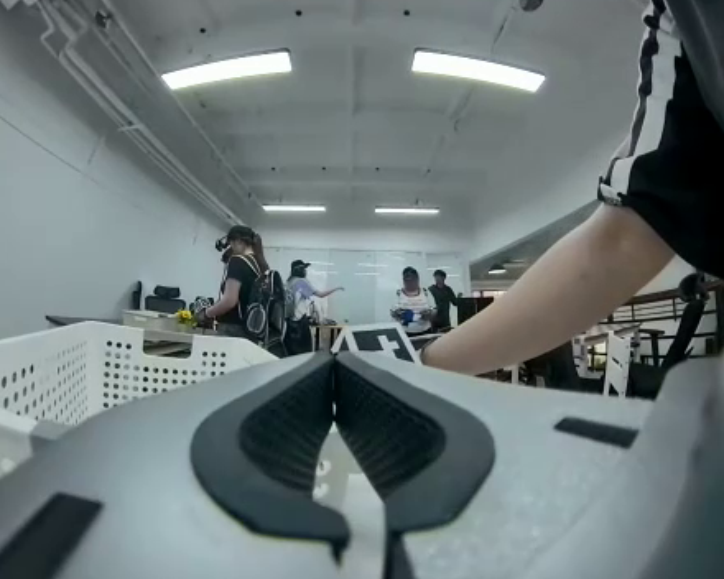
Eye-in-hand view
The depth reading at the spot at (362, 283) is 5.26 metres.
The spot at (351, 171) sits 4.38 metres from the camera.
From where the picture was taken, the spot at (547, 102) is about 2.44 metres away.
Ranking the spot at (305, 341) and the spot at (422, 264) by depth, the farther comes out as the spot at (422, 264).
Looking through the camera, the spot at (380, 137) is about 3.41 metres away.
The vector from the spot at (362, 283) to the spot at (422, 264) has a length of 1.38 metres.
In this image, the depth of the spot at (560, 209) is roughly 2.86 metres.
